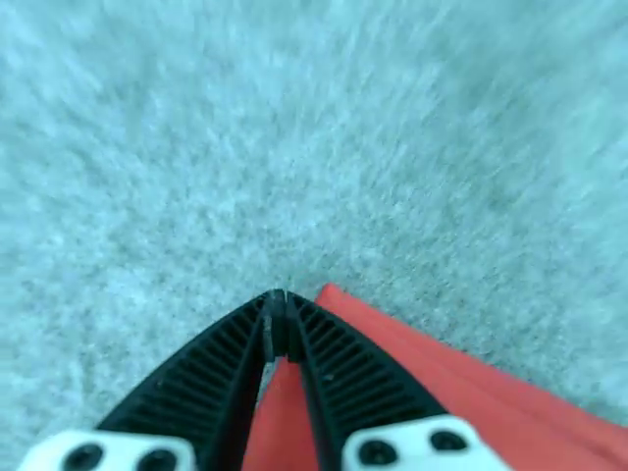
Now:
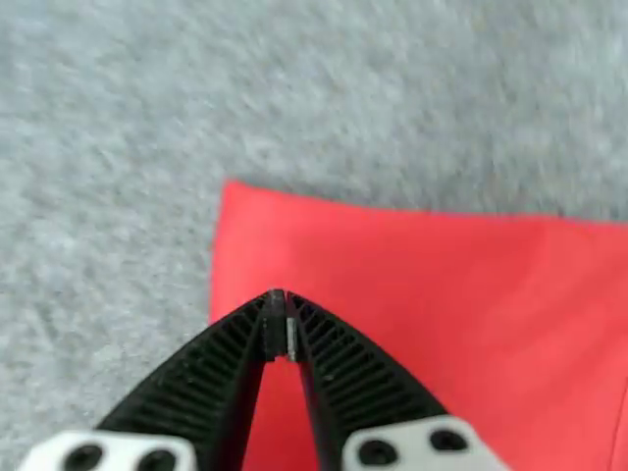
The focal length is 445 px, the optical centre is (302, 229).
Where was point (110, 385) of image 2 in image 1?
hidden
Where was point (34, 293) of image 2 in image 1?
[84, 343]
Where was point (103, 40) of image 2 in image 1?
[250, 107]
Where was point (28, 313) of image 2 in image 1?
[71, 362]
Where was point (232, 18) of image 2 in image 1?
[380, 123]
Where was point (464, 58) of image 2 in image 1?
[569, 222]
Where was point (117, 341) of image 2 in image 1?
hidden
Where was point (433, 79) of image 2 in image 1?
[536, 233]
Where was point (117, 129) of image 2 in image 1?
[232, 197]
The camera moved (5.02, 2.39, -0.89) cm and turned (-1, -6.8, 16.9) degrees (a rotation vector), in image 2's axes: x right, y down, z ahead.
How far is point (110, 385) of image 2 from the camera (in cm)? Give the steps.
In image 1: hidden, so can't triangulate
Estimated depth ≈ 15.1 cm
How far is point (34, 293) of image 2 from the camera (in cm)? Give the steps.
In image 1: (84, 343)
Lens distortion: small
Without the rotation = (84, 343) rotated by (1, 6.8, -16.9) degrees = (185, 378)
Shift in x = 185 - 34 = 151 px
Pixels from centre = 185 - 302 = -117 px
Depth = (focal length · move right - pixels from centre · move ahead) / shift = (445 · 5.02 - (-117) · (-0.89)) / 151 = (2233.9 - 104.13) / 151 = 2129.77 / 151 = 14.1 cm
